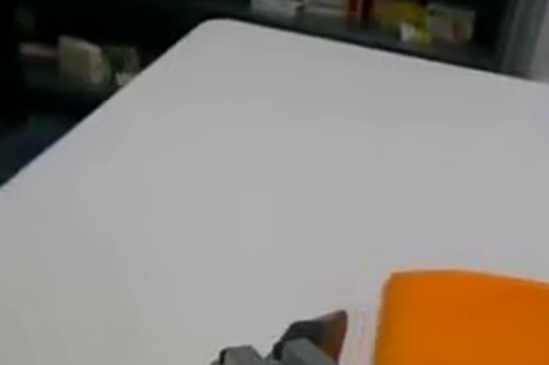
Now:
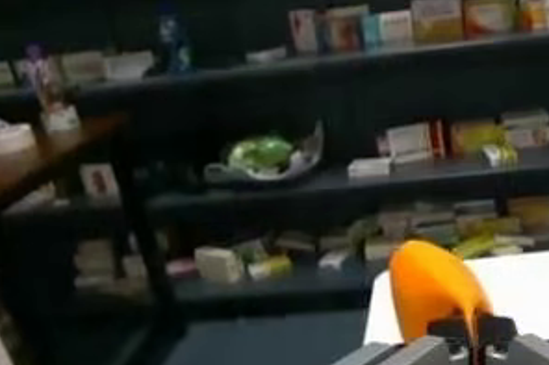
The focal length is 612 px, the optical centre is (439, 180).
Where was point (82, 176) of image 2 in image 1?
out of view
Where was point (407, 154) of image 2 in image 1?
[320, 6]
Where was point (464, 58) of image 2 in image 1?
out of view
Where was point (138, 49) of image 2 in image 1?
out of view
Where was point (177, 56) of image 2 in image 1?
out of view
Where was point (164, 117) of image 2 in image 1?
out of view
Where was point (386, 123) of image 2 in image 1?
out of view
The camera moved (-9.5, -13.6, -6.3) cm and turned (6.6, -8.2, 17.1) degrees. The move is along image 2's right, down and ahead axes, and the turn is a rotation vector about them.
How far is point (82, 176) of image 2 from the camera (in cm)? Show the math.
Match in image 1: out of view, so can't triangulate
Estimated depth ~ 205.5 cm
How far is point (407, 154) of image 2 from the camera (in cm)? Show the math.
Match in image 1: (320, 6)
Lens distortion: small
Without the rotation = (320, 6) rotated by (-6.6, 8.2, -17.1) degrees = (376, 110)
Disparity in y = 110 - 154 = -44 px
Pixels from centre = 110 - 180 = -70 px
Depth = (focal length * move down - pixels from centre * move ahead) / disparity = (612 * (-13.6) - (-70) * (-6.3)) / (-44) = (-8323.2 - 441) / (-44) = -8764.2 / (-44) = 199.2 cm
